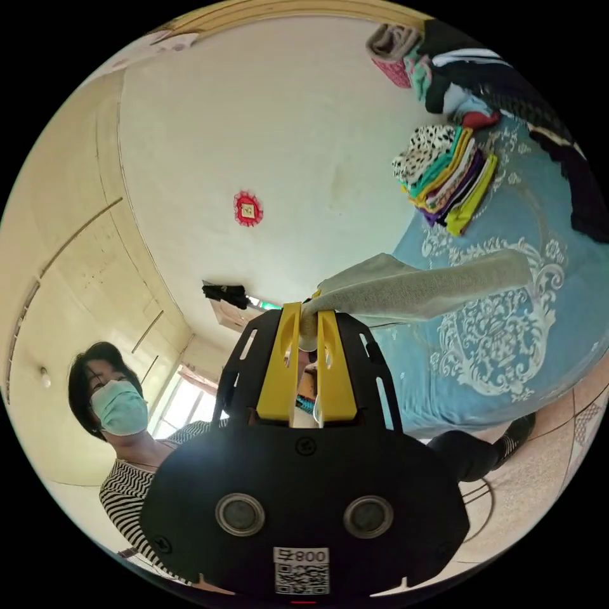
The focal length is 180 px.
the camera and the spot at (180,277) more than 5.4 ft apart?
A) Yes
B) No
A
the camera and the spot at (248,194) more than 8 ft apart?
A) No
B) Yes
A
the camera and the spot at (220,292) more than 3.3 ft apart?
A) Yes
B) No
A
the camera and the spot at (323,266) more than 3 ft apart?
A) Yes
B) No
A
